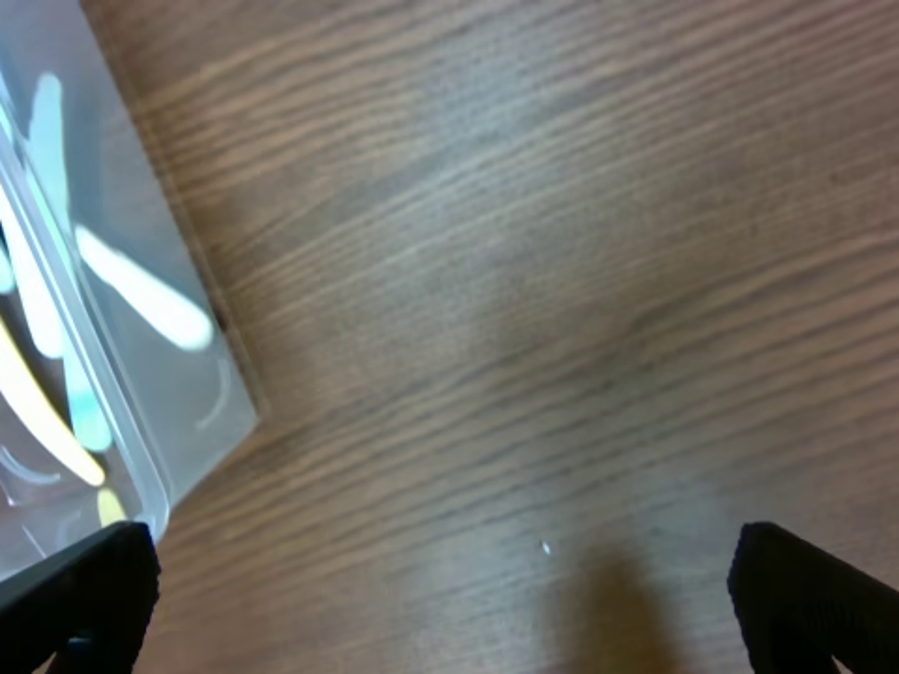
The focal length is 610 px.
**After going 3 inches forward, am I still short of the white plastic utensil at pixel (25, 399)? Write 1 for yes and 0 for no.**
1

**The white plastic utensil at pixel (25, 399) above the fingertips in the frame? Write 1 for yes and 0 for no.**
1

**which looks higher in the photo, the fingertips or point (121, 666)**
the fingertips

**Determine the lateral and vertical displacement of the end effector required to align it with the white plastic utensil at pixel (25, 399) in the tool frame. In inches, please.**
8.2 inches to the left; 3.3 inches down

